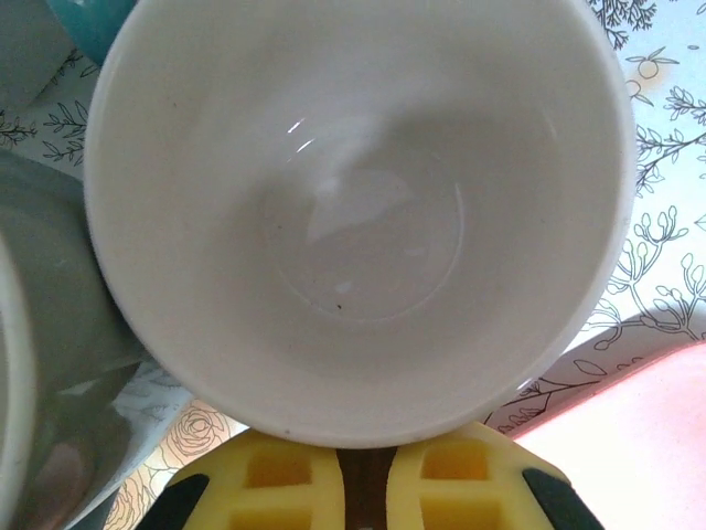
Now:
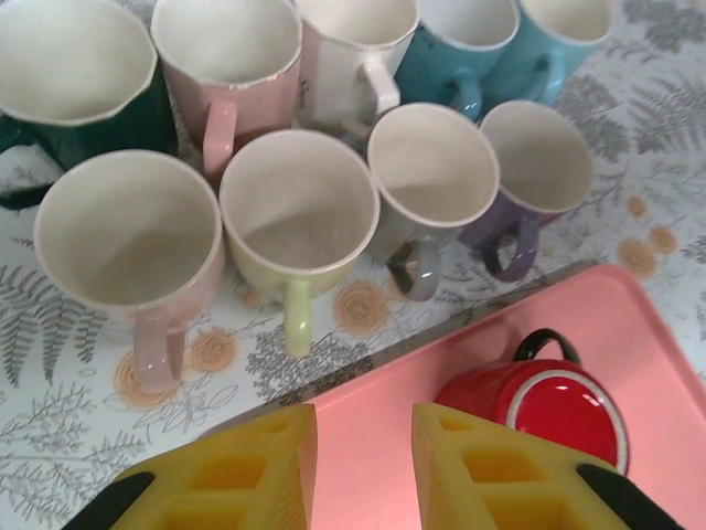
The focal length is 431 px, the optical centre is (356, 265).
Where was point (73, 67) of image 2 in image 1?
out of view
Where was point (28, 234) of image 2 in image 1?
out of view
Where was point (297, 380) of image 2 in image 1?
out of view
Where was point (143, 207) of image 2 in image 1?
out of view
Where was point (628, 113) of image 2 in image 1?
out of view
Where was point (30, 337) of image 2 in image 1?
out of view
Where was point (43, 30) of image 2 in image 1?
out of view
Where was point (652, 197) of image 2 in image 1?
out of view
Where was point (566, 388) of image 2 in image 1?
out of view
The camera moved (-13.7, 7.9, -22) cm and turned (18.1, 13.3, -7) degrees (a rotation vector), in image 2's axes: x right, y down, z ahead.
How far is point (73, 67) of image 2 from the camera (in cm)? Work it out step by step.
Match in image 1: out of view, so can't triangulate
Depth by eye ≈ 25.1 cm
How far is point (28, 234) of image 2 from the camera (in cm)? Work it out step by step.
Match in image 1: out of view, so can't triangulate
Depth by eye ≈ 28.5 cm
